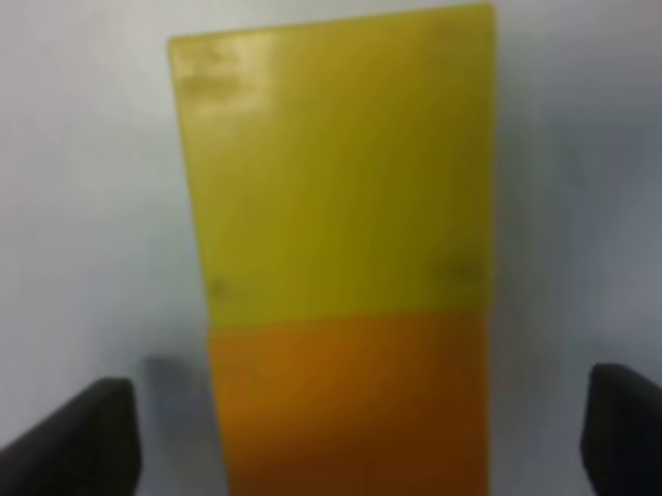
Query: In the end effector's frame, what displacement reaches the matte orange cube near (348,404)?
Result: Left: 0.1 in; up: 0.4 in; back: 0.5 in
